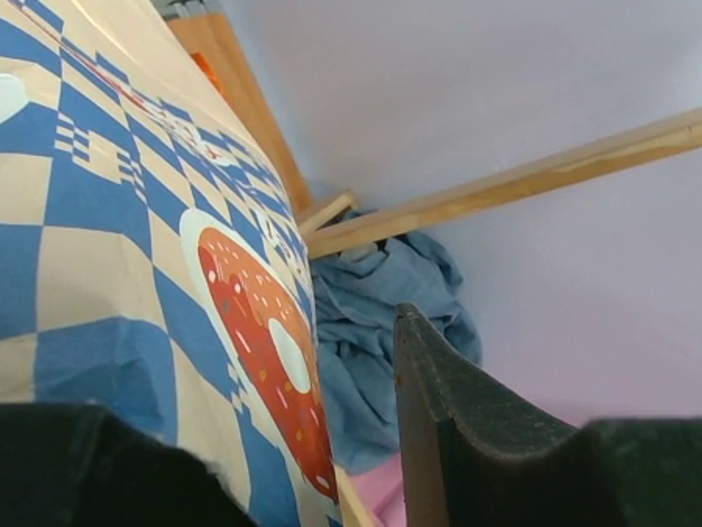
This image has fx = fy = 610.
(1) What is the direct line distance between the point at 693,406 and the point at 339,164?
A: 1276 mm
B: 483 mm
C: 785 mm
Solution: B: 483 mm
(2) How far does the point at 339,164 lie from the point of view of this shot?
A: 732 mm
B: 411 mm
Solution: A: 732 mm
(3) What's the depth to the point at 592,195?
A: 282 mm
B: 615 mm
C: 130 mm
Solution: B: 615 mm
(4) Distance from camera: which is greater, the point at 635,42 or the point at 659,268?
A: the point at 635,42
B: the point at 659,268
Solution: B: the point at 659,268
